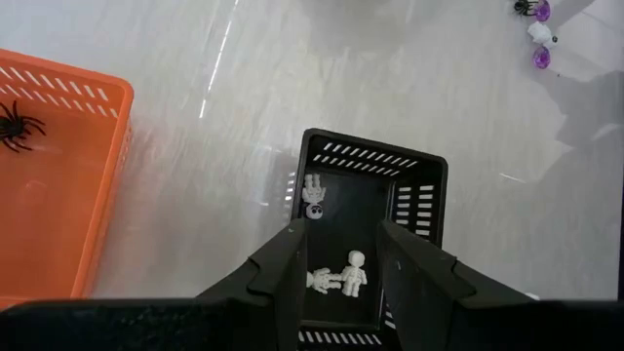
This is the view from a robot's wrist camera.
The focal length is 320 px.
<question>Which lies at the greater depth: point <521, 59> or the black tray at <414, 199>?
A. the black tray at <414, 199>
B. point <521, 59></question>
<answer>B.</answer>
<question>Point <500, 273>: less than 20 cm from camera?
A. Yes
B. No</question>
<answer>B.</answer>
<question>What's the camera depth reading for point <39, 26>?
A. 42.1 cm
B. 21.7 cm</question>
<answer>B.</answer>
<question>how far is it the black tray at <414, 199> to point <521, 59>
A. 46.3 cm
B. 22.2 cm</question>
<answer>B.</answer>
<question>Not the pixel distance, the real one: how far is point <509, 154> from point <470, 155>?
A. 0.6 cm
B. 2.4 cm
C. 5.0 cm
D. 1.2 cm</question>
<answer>C.</answer>
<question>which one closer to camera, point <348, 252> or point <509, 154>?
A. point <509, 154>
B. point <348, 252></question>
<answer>B.</answer>
